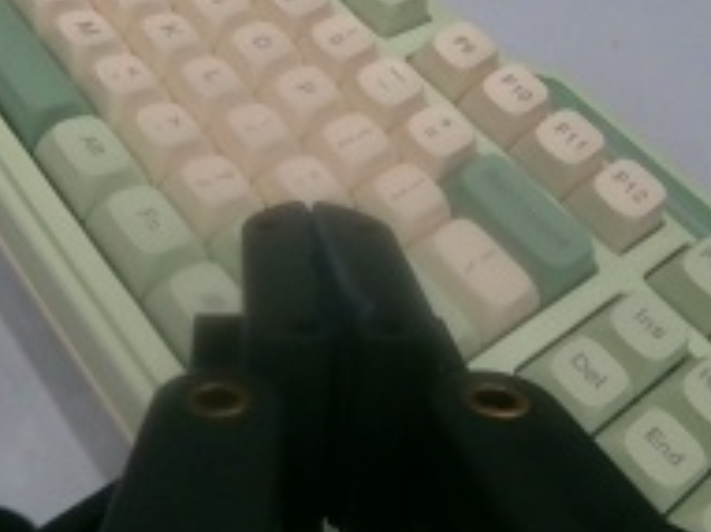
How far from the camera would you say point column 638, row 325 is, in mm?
Close to 180 millimeters.

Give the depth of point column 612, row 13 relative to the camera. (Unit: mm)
Close to 333 millimeters.

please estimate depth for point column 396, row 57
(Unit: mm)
224 millimeters from the camera.

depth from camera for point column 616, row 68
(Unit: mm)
It's about 308 millimeters away.

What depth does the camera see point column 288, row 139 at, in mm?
It's 189 millimeters away.

